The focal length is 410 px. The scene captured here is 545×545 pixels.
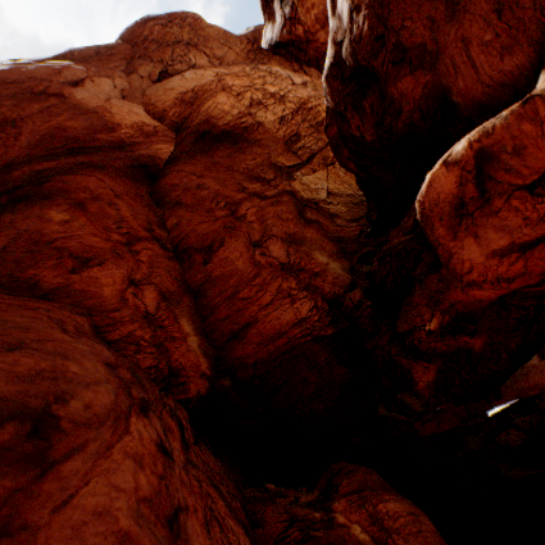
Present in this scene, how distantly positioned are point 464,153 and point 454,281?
2.72 metres

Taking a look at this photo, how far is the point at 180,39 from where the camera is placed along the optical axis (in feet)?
89.4

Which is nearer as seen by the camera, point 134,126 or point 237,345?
point 237,345

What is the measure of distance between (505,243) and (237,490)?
37.5ft

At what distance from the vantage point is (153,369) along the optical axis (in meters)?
14.1

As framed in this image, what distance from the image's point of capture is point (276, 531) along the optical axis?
12.0 metres

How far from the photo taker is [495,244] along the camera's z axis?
853 cm

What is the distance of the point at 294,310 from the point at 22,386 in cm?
884

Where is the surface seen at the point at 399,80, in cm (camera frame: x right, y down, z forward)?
(321, -477, 1067)

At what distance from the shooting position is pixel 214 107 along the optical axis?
18.4 metres

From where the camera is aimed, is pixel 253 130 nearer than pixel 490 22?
No

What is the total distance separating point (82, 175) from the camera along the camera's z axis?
51.3ft

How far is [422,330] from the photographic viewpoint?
33.6 ft

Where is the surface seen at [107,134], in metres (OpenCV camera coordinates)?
(-6.81, -5.62, 17.96)

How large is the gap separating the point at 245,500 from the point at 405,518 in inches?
212

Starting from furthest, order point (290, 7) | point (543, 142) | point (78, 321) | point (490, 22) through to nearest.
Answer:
point (290, 7) → point (78, 321) → point (490, 22) → point (543, 142)

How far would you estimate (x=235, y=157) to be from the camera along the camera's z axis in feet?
58.1

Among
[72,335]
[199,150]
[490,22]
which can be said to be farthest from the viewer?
[199,150]

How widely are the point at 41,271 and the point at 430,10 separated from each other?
13.4 m

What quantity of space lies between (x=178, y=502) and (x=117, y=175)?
39.9 ft

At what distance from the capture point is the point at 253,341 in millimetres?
15607

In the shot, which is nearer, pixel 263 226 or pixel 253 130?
pixel 263 226

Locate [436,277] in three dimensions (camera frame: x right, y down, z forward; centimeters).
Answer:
(387, 16, 951)
